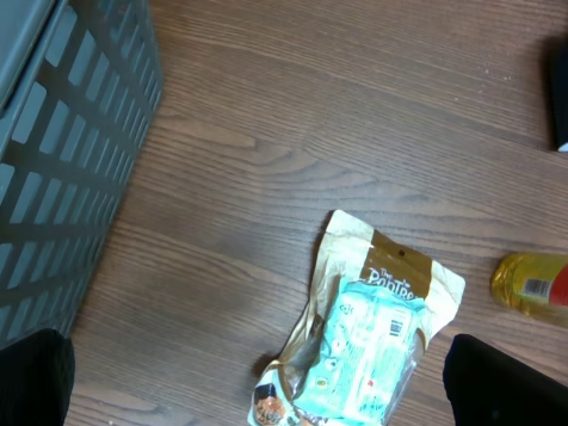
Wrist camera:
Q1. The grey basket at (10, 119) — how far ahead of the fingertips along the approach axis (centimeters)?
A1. about 7.3 cm

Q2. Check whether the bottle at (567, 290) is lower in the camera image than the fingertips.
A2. no

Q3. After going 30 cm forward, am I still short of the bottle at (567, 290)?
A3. no

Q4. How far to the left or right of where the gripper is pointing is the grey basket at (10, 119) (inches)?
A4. left 3.5 in

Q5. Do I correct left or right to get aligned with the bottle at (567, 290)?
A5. right

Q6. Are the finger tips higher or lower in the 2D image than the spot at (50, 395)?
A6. higher

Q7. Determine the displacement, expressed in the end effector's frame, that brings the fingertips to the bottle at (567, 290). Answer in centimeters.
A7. right 25.4 cm, down 11.8 cm, forward 18.1 cm

